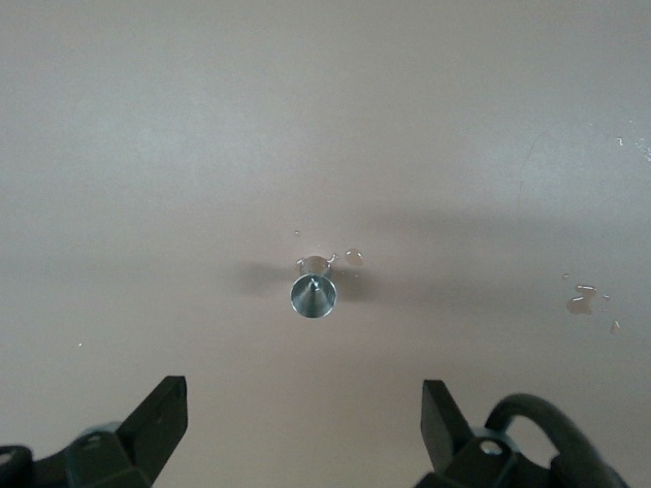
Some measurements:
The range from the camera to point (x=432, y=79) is 49.1 cm.
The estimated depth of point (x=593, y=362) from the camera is 55.1 cm.
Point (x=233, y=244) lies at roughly 52.3 cm from the camera.
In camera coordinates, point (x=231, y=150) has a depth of 50.4 cm.
